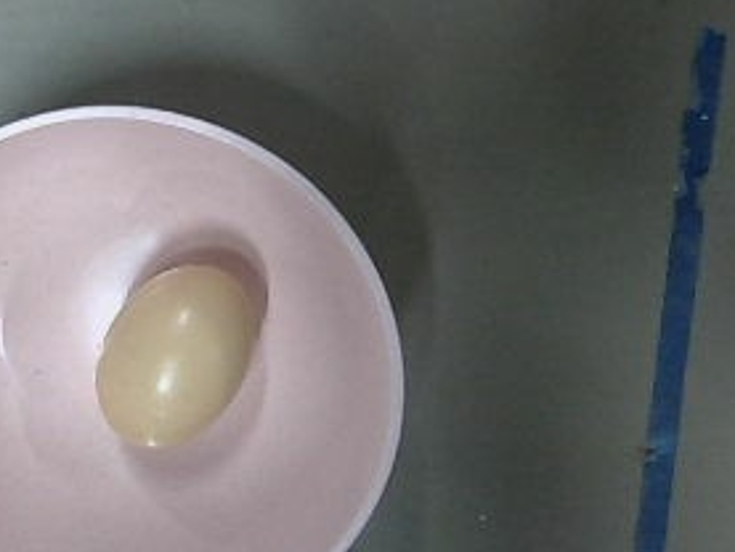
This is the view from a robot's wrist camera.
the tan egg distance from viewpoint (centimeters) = 35.8
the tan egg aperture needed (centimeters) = 4.2
